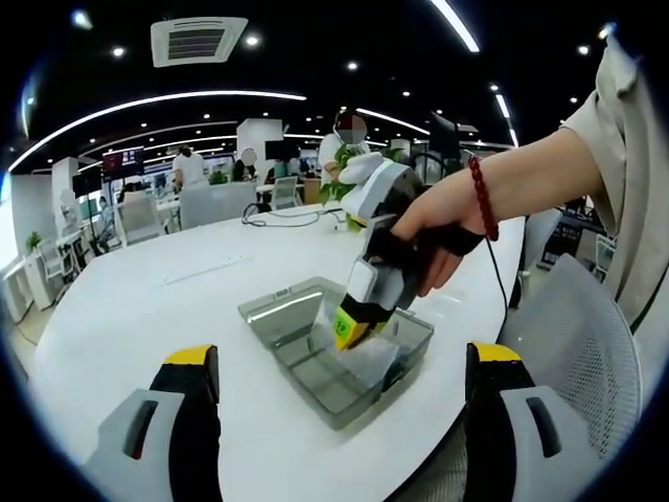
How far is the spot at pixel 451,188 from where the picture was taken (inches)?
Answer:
The spot at pixel 451,188 sits about 5.9 in away.
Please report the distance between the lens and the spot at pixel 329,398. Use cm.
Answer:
19.6 cm, roughly.
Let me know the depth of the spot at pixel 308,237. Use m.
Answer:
Around 0.727 m.
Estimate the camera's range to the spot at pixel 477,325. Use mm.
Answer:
It's about 290 mm away.
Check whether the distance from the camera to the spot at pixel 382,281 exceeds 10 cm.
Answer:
yes
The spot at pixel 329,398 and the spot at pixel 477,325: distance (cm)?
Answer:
25.2 cm or so.
